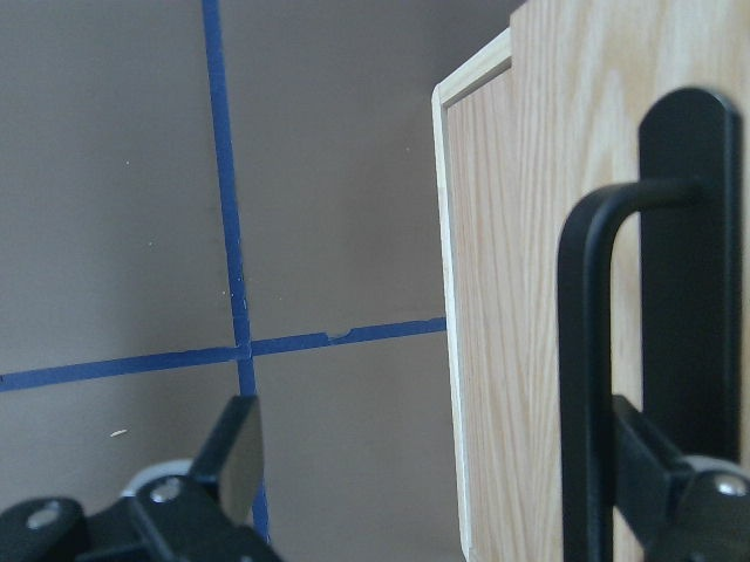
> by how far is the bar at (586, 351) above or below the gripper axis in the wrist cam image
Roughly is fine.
3 cm up
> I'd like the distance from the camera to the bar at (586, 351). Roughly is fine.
Approx. 13 cm
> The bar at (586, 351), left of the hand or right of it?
Right
